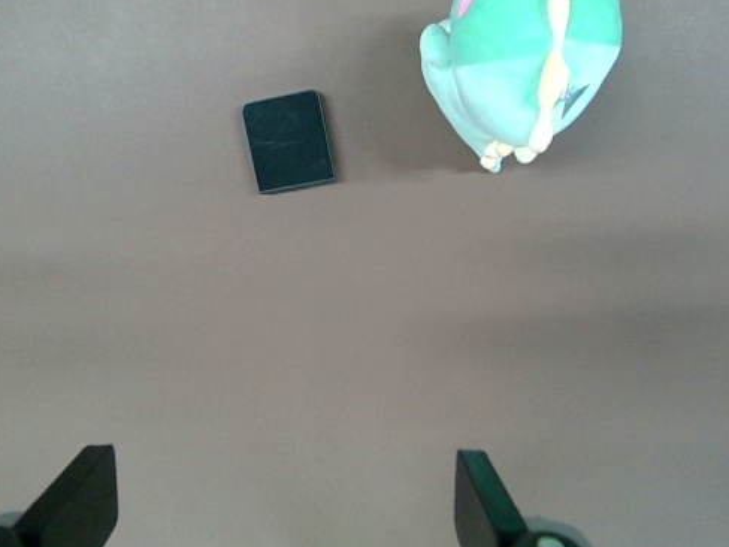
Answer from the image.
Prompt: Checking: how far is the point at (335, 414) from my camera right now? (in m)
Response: 0.600 m.

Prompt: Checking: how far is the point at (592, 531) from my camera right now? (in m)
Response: 0.631 m.

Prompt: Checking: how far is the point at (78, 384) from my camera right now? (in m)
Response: 0.597 m.

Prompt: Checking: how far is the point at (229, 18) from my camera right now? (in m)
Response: 0.498 m.

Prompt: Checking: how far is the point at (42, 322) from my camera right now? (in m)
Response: 0.577 m.

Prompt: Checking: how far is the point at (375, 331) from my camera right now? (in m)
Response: 0.575 m.

